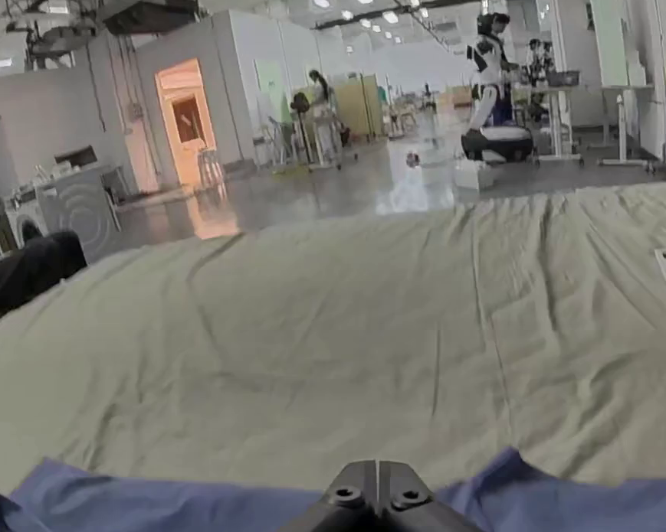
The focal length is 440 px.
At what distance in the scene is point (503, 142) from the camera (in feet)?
12.723

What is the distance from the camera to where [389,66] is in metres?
6.867

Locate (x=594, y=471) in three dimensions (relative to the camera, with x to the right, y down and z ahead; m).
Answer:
(0.223, 0.179, 0.303)

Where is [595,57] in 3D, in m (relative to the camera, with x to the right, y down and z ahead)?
(3.335, -2.789, 4.561)

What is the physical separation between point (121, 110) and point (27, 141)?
5.988 feet

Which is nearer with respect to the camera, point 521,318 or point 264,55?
point 521,318

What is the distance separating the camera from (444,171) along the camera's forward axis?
4164 millimetres

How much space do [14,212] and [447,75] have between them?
251.79 inches

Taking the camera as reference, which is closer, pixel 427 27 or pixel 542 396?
pixel 542 396

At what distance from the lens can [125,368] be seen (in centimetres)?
66.5

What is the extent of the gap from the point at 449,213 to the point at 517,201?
0.194 meters

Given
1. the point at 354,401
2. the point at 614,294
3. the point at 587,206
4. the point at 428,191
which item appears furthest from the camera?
the point at 428,191

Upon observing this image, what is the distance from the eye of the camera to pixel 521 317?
0.558 metres

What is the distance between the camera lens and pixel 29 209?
2500 millimetres

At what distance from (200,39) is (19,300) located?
6.773 meters

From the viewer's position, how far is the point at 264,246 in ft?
3.777

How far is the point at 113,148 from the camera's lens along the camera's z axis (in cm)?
739.0

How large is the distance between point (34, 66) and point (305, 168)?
17.677ft

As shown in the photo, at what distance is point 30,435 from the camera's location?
521 mm

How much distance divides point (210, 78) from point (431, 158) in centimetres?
438.9

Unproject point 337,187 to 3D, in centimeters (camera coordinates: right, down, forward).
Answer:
(4.1, -81.9, 451.5)

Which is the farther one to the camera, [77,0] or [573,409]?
[77,0]

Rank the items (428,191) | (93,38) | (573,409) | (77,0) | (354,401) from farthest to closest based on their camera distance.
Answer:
(93,38) > (77,0) > (428,191) > (354,401) > (573,409)
